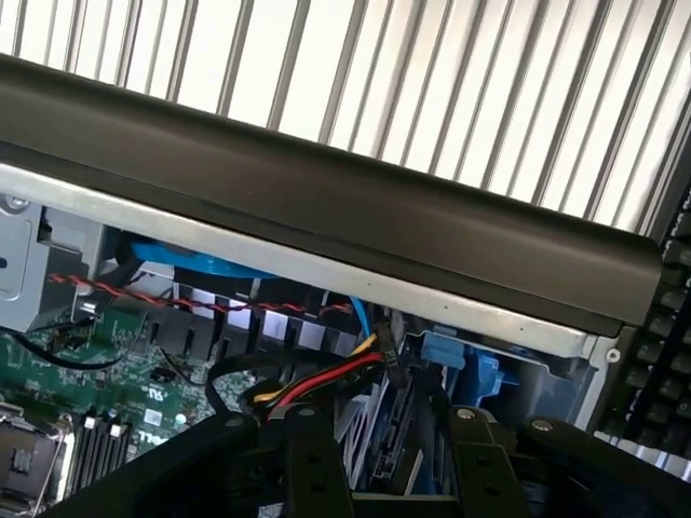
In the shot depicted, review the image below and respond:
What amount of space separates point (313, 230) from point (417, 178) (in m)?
0.041

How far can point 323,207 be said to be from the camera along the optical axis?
148 millimetres

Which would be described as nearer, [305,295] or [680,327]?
[305,295]

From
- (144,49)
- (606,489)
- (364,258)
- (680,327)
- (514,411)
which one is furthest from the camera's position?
(144,49)

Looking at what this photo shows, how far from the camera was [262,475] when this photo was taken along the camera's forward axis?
0.096 meters

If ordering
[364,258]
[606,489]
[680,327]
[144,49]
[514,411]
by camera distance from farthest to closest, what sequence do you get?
[144,49] > [680,327] > [514,411] > [364,258] > [606,489]

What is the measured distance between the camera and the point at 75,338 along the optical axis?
1.050ft

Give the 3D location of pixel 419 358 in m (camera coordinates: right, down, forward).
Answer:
(0.030, 0.039, 0.172)

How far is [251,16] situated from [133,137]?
0.208 meters

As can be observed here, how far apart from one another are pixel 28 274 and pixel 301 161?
18.6cm

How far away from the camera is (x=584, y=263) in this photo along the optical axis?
146 mm

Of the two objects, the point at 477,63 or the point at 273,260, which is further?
the point at 477,63

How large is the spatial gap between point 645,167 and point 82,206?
35.2cm

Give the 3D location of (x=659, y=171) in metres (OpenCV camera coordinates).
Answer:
(0.228, -0.067, 0.305)

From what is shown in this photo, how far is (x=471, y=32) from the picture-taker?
29.9 cm

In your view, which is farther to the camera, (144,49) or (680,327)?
(144,49)

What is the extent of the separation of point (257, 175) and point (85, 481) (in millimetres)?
335

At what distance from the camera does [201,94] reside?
31.6 cm

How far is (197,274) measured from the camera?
227 millimetres

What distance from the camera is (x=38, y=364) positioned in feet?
1.083

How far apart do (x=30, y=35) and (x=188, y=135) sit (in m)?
0.275

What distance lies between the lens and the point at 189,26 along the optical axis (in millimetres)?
310

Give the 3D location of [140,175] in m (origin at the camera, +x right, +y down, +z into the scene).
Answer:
(-0.073, -0.031, 0.150)
